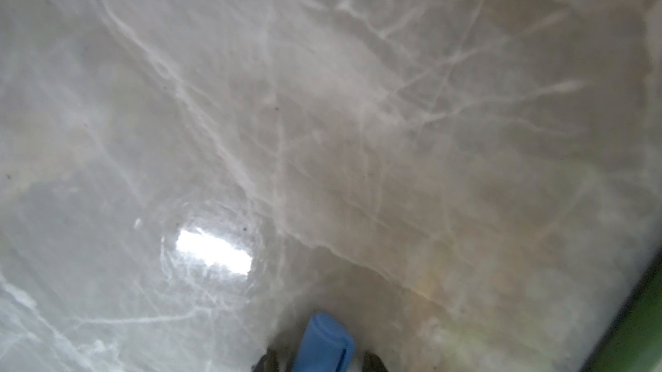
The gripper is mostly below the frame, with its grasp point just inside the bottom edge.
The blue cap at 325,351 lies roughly 0.015 m from the fingertips.
